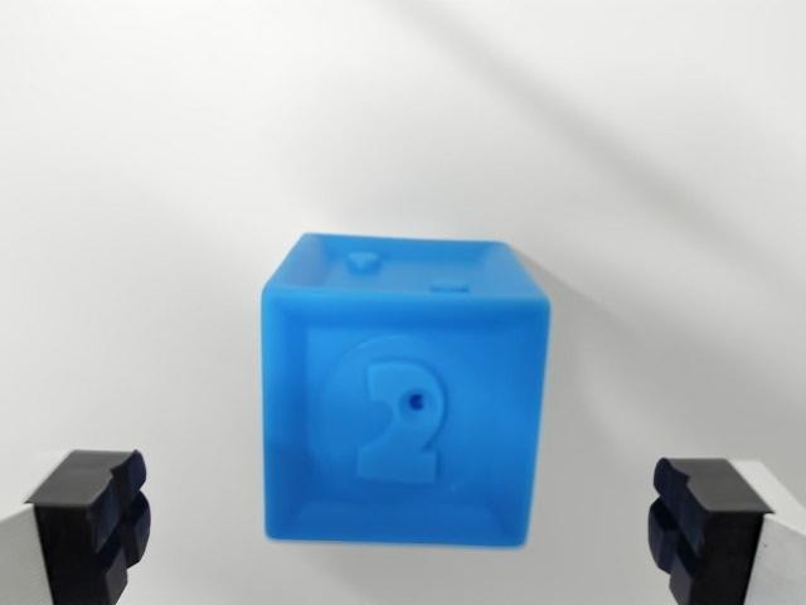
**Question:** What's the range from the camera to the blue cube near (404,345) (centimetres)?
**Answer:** 11.9 centimetres.

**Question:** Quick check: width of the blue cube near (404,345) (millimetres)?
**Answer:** 52 millimetres.

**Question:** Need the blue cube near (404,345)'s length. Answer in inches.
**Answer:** 2.9 inches.

